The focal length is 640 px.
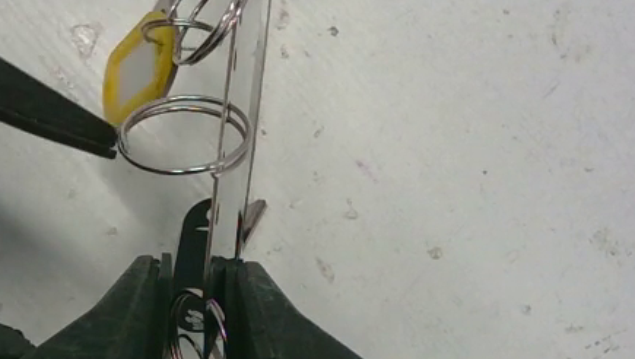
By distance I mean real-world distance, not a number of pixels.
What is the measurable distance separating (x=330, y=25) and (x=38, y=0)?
0.111m

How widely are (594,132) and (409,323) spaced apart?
4.50 inches

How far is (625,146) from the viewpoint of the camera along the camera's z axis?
0.287 metres

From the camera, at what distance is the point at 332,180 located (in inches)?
9.59

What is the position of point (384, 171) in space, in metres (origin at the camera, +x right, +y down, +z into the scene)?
(0.024, -0.003, 0.251)

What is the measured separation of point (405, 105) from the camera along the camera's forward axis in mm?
258

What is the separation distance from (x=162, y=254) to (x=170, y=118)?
0.162ft

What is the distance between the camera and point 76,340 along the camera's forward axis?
0.283 ft

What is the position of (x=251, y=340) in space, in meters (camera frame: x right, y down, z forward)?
(-0.010, 0.023, 0.092)

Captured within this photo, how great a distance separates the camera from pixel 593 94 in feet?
0.939

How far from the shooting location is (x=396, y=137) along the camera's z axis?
254 mm

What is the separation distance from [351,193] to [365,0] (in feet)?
0.253

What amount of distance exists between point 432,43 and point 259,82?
74 mm

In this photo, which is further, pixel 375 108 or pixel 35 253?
pixel 375 108

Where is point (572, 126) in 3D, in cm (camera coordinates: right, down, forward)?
(10.3, -2.2, 28.1)

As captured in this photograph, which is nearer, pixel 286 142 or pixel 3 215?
pixel 3 215

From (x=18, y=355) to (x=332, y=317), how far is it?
0.458 ft

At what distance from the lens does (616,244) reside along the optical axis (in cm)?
27.9

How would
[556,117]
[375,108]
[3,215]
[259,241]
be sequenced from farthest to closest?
1. [556,117]
2. [375,108]
3. [259,241]
4. [3,215]

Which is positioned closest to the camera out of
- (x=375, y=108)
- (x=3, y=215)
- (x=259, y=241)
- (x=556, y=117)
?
(x=3, y=215)

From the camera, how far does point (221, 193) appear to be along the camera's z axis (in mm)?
226

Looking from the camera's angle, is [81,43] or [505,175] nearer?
[81,43]

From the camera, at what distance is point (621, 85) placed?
0.955ft
